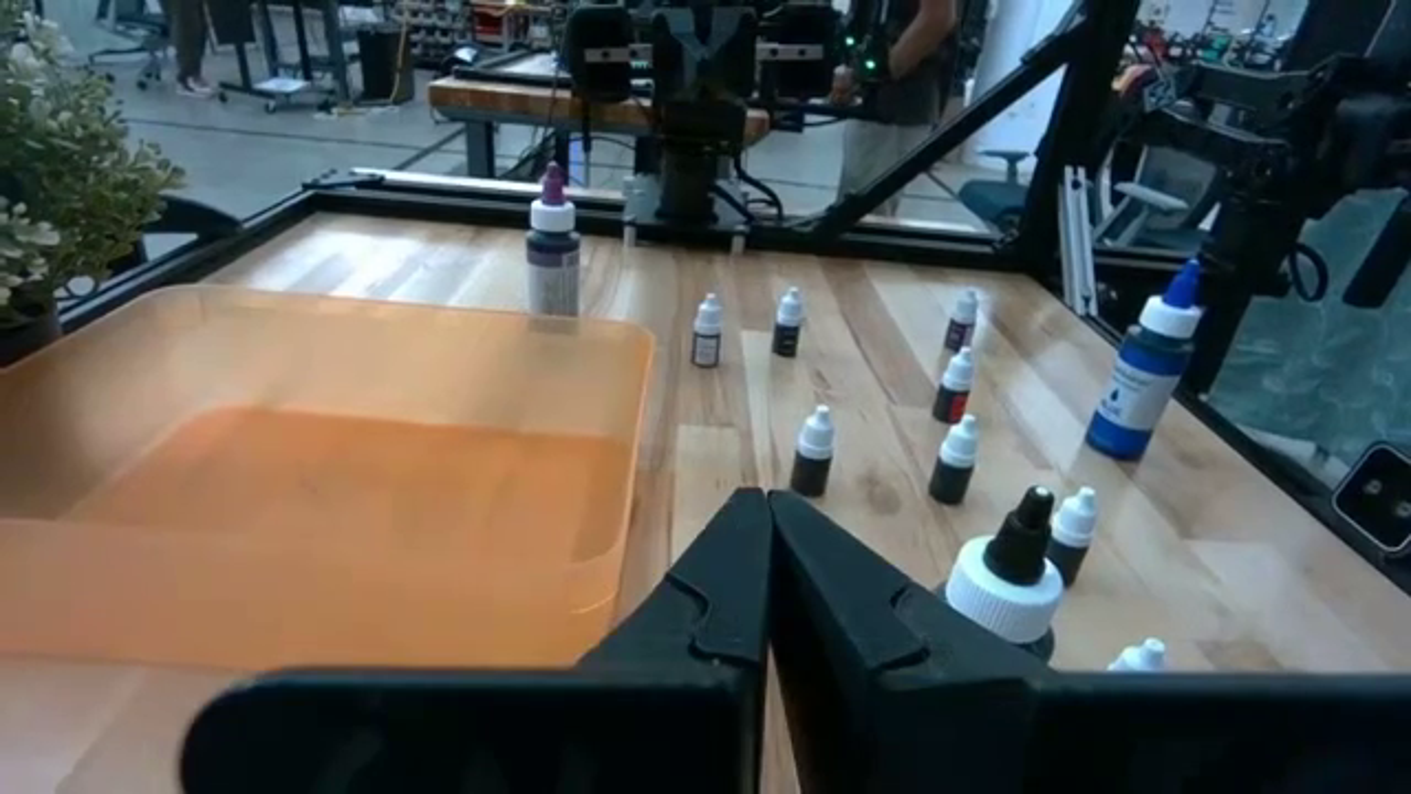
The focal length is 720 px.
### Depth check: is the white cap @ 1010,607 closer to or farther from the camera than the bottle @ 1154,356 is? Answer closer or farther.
closer

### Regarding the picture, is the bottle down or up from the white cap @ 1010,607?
up

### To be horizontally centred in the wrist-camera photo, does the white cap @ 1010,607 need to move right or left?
left

